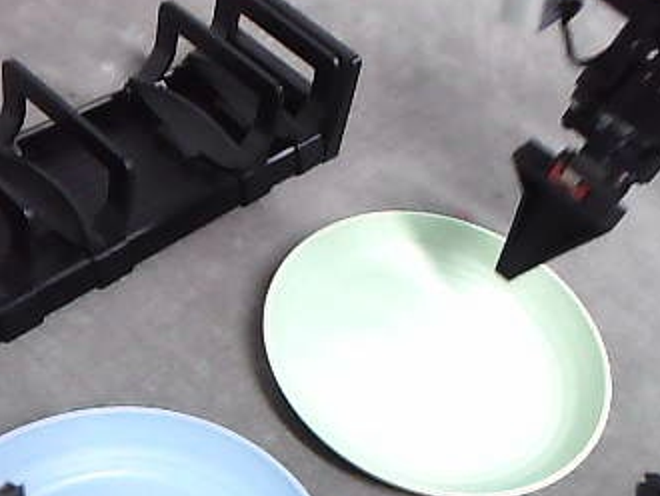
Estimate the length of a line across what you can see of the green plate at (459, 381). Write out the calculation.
Real size ≈ 20.2 cm
Edge pixels: (289, 257), (584, 456)
Apparent size = √((584 − 289)² + (456 − 257)²) = 356 px
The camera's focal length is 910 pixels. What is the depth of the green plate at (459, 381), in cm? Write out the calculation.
Depth = focal length × real size ÷ apparent size = 910 × 20.2 ÷ 356 = 51.6 cm
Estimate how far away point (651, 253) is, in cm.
62.1
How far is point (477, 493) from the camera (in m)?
0.464
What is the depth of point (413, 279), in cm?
56.0
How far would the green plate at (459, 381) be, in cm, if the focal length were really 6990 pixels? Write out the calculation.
Depth = focal length × real size ÷ apparent size = 6990 × 20.2 ÷ 356 = 396.6 cm
